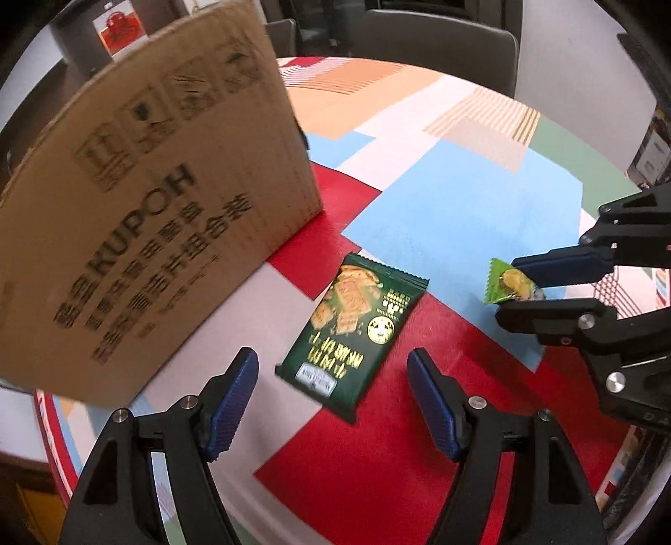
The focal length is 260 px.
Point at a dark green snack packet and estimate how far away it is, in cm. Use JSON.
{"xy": [352, 336], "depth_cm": 13.2}
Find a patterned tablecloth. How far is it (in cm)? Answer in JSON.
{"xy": [461, 201], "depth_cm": 16.8}
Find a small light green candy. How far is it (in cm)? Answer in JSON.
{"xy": [510, 287], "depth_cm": 9.7}
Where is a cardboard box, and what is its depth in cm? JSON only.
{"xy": [147, 210], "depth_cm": 8.6}
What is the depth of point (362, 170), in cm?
19.8
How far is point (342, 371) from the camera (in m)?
0.124
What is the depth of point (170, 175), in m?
0.085
